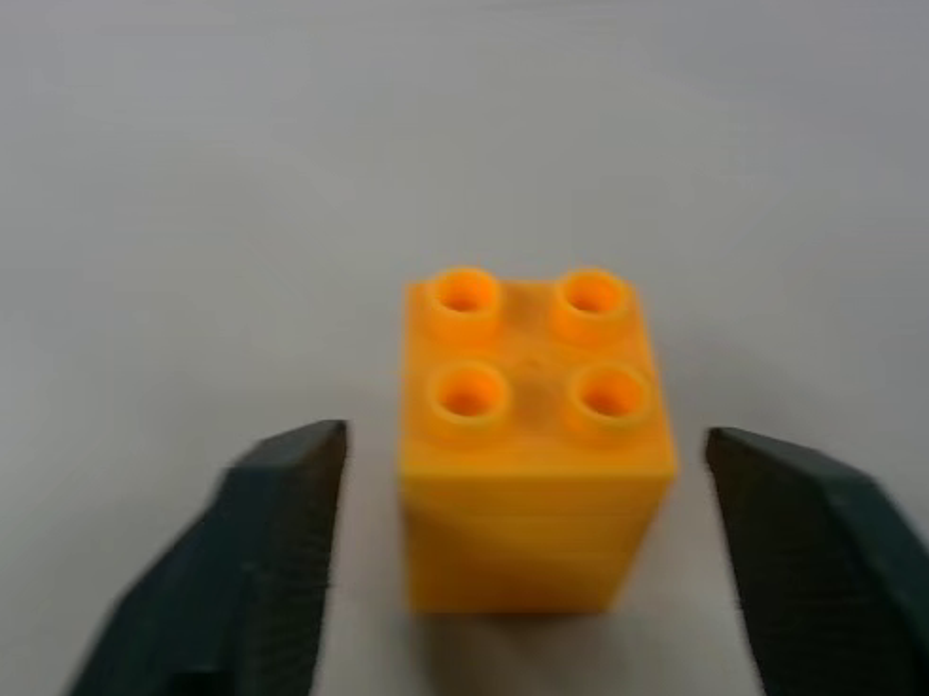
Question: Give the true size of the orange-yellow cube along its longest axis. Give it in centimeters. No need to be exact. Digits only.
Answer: 5

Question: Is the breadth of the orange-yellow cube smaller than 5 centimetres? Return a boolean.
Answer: True

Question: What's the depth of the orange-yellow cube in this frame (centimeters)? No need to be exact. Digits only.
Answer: 9

